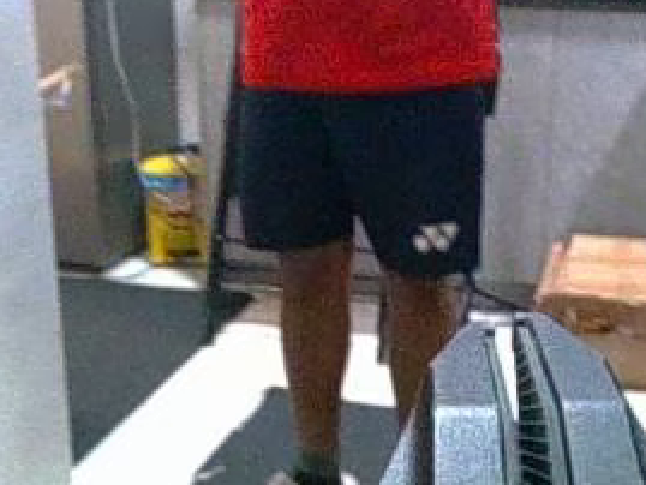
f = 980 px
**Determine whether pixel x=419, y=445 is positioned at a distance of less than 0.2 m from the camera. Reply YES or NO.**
YES

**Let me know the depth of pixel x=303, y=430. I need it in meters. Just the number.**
1.48

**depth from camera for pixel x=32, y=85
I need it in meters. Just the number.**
1.27

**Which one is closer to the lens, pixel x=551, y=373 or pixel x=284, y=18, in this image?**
pixel x=551, y=373

